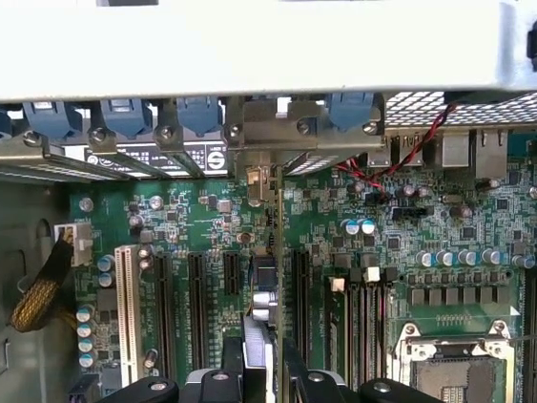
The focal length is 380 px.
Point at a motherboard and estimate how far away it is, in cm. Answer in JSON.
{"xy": [402, 277], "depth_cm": 22.7}
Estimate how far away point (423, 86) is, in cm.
7.1
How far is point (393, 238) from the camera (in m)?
0.22
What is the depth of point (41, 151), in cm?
11.2
